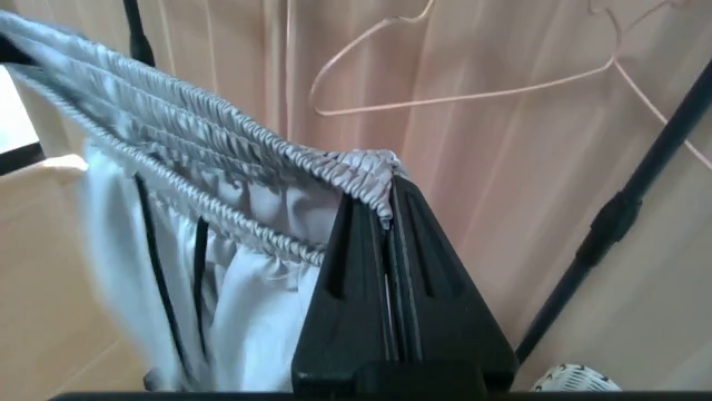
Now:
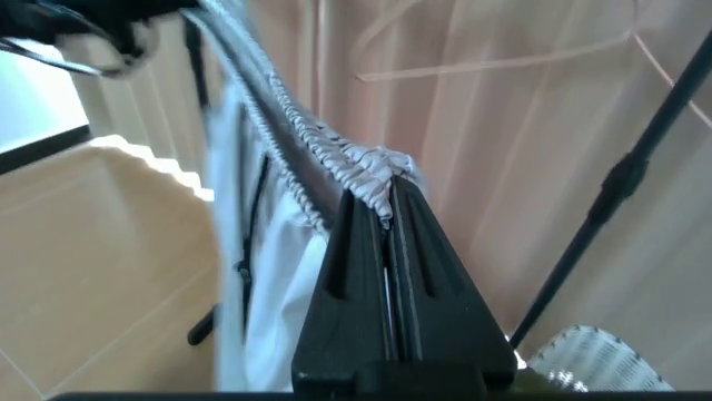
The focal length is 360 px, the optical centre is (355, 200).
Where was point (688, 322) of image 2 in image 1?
[670, 352]
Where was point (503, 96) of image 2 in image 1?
[480, 122]
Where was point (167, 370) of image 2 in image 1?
out of view
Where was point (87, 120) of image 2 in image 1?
[37, 137]
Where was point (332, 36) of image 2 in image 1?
[299, 56]
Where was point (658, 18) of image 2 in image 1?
[636, 46]
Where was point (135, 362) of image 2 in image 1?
out of view
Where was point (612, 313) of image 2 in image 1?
[595, 343]
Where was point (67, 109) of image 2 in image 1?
[15, 127]
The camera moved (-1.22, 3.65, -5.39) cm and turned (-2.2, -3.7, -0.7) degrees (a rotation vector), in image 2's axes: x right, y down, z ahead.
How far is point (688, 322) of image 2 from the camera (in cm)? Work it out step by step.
In image 1: (670, 352)
Lens distortion: small
Without the rotation = (670, 352) rotated by (2.2, 3.7, 0.7) degrees = (706, 349)
Disparity in y = 349 - 322 = 27 px
Pixels from centre = 349 - 200 = 149 px
Depth = (focal length * move down - pixels from centre * move ahead) / disparity = (360 * 3.65 - 149 * (-5.39)) / 27 = (1314 - (-803.11)) / 27 = 2117.11 / 27 = 78.4 cm
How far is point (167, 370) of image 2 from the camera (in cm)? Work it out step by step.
In image 1: out of view, so can't triangulate
Depth by eye ≈ 97.7 cm
